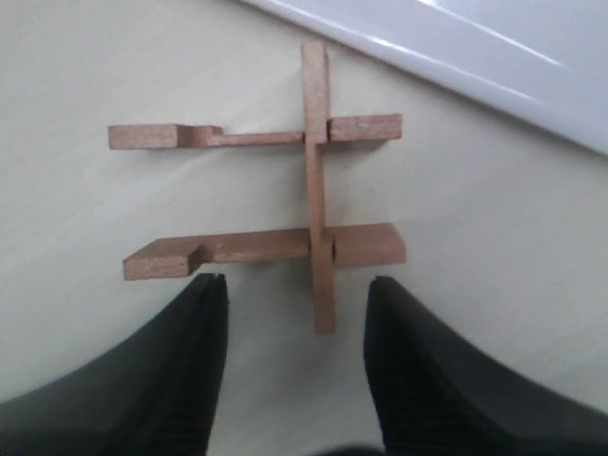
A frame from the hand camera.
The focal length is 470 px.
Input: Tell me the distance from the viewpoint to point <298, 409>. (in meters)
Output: 0.150 m.
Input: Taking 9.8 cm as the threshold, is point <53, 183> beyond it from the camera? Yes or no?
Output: Yes.
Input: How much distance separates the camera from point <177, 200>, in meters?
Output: 0.145 m.
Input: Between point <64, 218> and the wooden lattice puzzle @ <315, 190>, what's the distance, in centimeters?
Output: 8.4 cm.
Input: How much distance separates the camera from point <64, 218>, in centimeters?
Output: 14.8 cm.
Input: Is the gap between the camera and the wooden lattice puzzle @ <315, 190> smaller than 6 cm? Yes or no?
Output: No.
